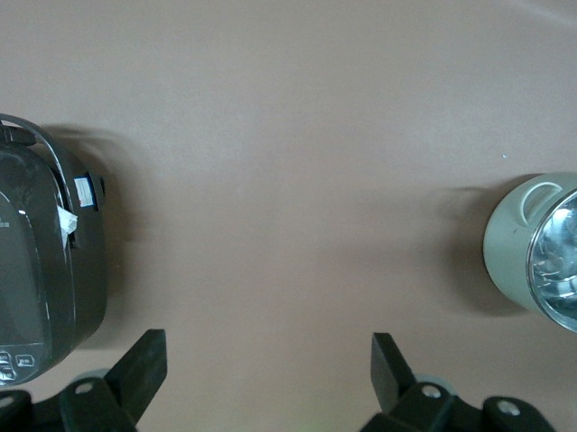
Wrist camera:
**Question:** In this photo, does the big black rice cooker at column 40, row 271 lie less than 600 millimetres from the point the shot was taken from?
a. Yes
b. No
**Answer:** a

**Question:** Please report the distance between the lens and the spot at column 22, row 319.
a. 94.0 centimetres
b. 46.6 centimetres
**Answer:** b

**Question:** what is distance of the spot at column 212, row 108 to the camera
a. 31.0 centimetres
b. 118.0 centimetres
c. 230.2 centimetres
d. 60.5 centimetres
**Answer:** d

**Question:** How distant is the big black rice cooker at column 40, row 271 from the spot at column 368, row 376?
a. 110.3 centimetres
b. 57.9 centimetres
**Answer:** b

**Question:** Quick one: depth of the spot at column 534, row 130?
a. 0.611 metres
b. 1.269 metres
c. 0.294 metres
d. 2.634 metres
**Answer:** a

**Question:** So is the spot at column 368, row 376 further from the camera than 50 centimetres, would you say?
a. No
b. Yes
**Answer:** b

